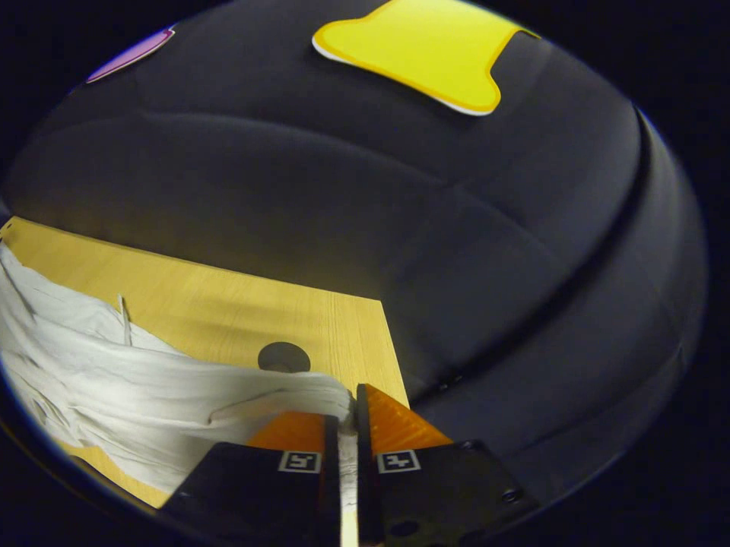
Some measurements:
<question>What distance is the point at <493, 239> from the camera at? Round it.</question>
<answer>In camera coordinates, the point at <493, 239> has a depth of 0.27 metres.</answer>
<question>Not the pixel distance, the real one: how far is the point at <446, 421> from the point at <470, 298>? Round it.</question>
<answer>The straight-line distance between the point at <446, 421> and the point at <470, 298> is 0.28 metres.</answer>
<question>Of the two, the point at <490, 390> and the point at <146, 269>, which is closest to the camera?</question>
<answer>When the point at <490, 390> and the point at <146, 269> are compared by distance to the camera, the closer is the point at <146, 269>.</answer>
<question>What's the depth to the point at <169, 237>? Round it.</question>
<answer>The point at <169, 237> sits 0.23 metres from the camera.</answer>
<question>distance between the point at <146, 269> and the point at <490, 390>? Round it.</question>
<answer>The distance from the point at <146, 269> to the point at <490, 390> is 0.59 metres.</answer>
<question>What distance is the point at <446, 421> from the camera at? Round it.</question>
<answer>Relative to the camera, the point at <446, 421> sits at a depth of 0.37 metres.</answer>
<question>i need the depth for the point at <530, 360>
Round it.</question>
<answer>The image puts the point at <530, 360> at a depth of 0.32 metres.</answer>
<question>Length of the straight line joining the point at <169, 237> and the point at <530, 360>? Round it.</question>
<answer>The Euclidean distance from the point at <169, 237> to the point at <530, 360> measures 0.58 metres.</answer>
